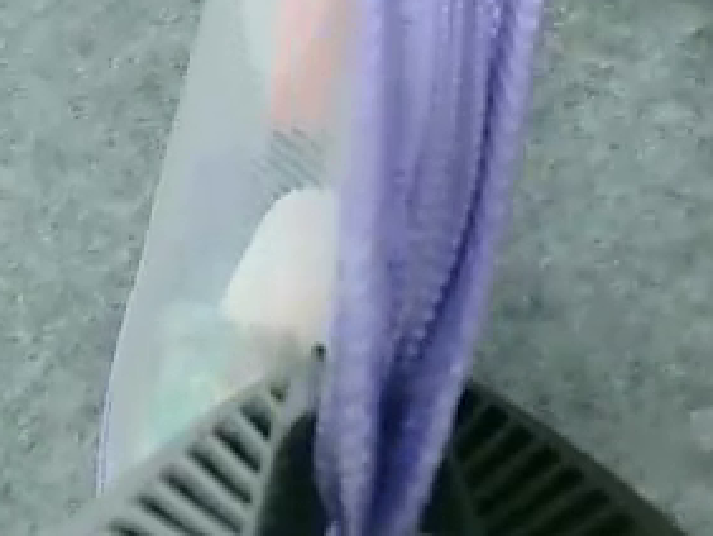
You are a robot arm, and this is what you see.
- point (605, 87) distance from lens (millimetres): 314
- viewer distance to point (72, 135) (millimetres): 359
- point (102, 370) behind point (542, 517) (depth) (millimetres): 206
